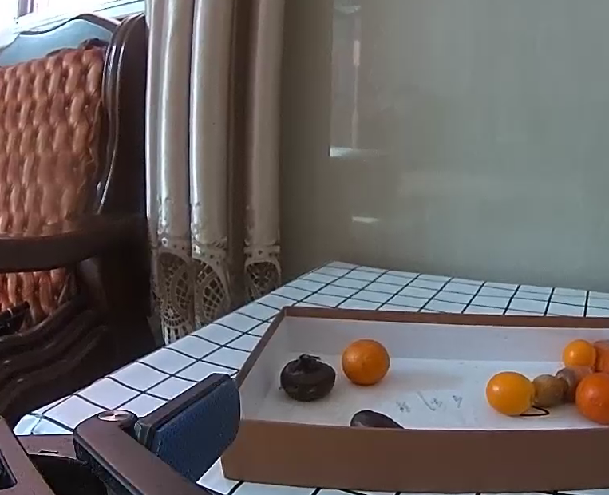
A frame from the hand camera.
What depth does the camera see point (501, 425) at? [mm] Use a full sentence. Along the camera's viewing axis, point (501, 425) is 410 mm out.
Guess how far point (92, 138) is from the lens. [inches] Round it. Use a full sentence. The distance between the lens and point (92, 138) is 37 in.
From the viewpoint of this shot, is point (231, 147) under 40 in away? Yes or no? Yes
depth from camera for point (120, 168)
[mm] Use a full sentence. Seen from the camera, point (120, 168) lies at a depth of 934 mm.
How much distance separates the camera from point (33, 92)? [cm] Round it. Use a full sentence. Point (33, 92) appears at a camera distance of 103 cm.
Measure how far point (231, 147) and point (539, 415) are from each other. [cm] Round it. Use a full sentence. Between point (231, 147) and point (539, 415), the distance is 60 cm.
